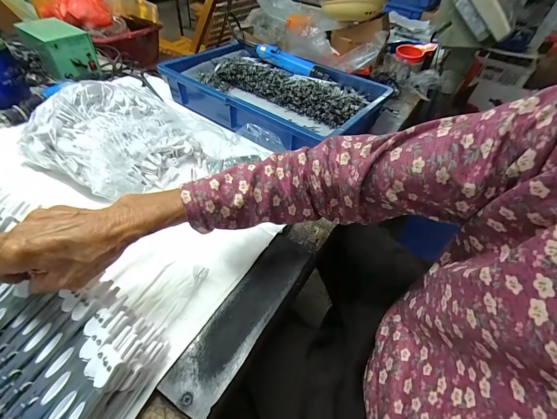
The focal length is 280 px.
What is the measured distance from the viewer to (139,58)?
1237 mm

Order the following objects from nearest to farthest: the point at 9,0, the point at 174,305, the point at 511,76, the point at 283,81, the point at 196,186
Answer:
the point at 196,186, the point at 174,305, the point at 283,81, the point at 9,0, the point at 511,76

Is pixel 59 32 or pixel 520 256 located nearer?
pixel 520 256

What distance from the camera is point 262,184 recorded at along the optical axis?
0.282 metres

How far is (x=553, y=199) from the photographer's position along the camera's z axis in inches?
6.96

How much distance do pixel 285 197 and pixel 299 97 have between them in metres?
0.425

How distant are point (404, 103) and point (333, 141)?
0.557 metres

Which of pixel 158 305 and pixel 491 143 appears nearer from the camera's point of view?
pixel 491 143

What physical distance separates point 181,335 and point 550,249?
12.02 inches

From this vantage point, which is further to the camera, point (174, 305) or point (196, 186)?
point (174, 305)

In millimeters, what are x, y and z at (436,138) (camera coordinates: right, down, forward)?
(131, -59, 235)

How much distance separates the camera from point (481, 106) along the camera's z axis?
2.206m

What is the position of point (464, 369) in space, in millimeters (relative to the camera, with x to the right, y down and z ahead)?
(160, 137, 241)

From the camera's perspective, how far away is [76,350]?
9.38 inches

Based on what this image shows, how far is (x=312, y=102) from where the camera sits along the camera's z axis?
0.616 metres

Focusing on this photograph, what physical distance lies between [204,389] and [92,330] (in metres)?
0.110

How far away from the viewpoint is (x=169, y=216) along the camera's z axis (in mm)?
253

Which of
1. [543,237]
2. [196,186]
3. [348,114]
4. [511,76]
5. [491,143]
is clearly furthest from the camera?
[511,76]

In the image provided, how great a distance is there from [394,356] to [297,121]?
480 millimetres

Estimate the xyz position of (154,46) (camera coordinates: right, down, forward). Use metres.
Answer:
(-0.548, -0.722, 1.248)

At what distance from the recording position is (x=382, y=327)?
1.147 feet

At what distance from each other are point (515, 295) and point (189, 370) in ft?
0.882

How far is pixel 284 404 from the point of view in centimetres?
32.2
